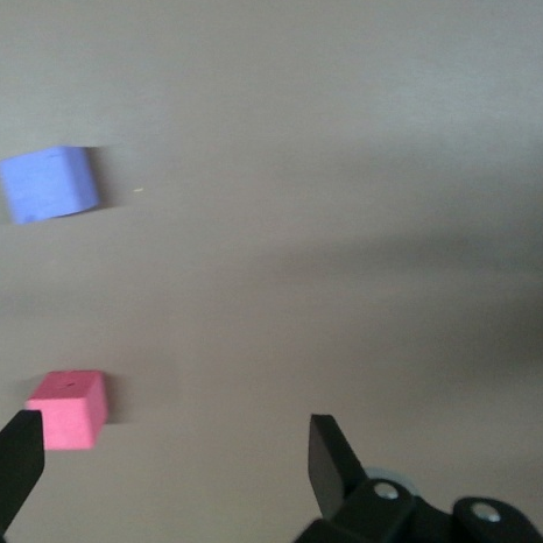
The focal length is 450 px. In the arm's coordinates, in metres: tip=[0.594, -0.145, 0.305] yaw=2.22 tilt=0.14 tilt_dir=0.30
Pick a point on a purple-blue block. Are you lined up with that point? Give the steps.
Purple-blue block: pixel (47, 184)
Going straight down, the gripper lands at: (209, 262)
Offset right in the picture ≈ -0.140 m
Offset up in the picture ≈ 0.085 m
Picture right, in the arm's axes = (cos(yaw), sin(yaw)) = (cos(2.22), sin(2.22)) = (-0.605, 0.797)
Picture up, in the arm's axes = (-sin(yaw), cos(yaw)) = (-0.797, -0.605)
Move = offset right · picture right + offset up · picture up = -0.140 · (-0.605, 0.797) + 0.085 · (-0.797, -0.605) = (0.017, -0.163) m
Target = tip + move = (0.594, -0.145) + (0.017, -0.163) = (0.611, -0.308) m
Length of the move = √(0.017² + (-0.163)²) = 0.164 m
Lined up (within 0.02 m)? 0.164 ≥ 0.02, so no
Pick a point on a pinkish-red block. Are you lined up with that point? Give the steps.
Pinkish-red block: pixel (70, 409)
Going straight down, the gripper lands at: (209, 262)
Offset right in the picture ≈ -0.141 m
Offset up in the picture ≈ -0.139 m
Picture right, in the arm's axes = (cos(yaw), sin(yaw)) = (cos(2.22), sin(2.22)) = (-0.605, 0.797)
Picture up, in the arm's axes = (-sin(yaw), cos(yaw)) = (-0.797, -0.605)
Move = offset right · picture right + offset up · picture up = -0.141 · (-0.605, 0.797) + (-0.139) · (-0.797, -0.605) = (0.196, -0.028) m
Target = tip + move = (0.594, -0.145) + (0.196, -0.028) = (0.790, -0.173) m
Length of the move = √(0.196² + (-0.028)²) = 0.198 m
Lined up (within 0.02 m)? 0.198 ≥ 0.02, so no
